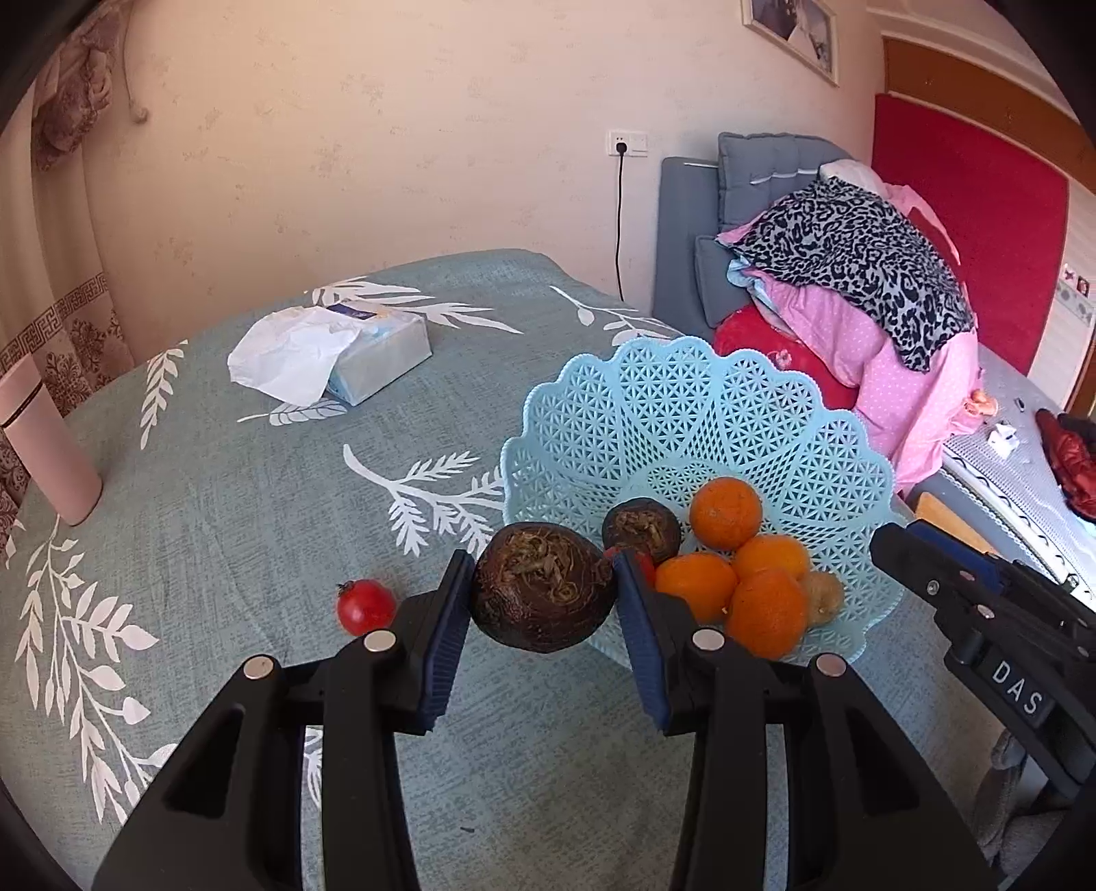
Does the red tomato seen at <367, 604> fall short of being as close to the camera as the dark brown fruit seen at <542, 589>? yes
After a horizontal flip of the image, would the red tomato seen at <367, 604> sit on the left side of the dark brown fruit seen at <542, 589>? no
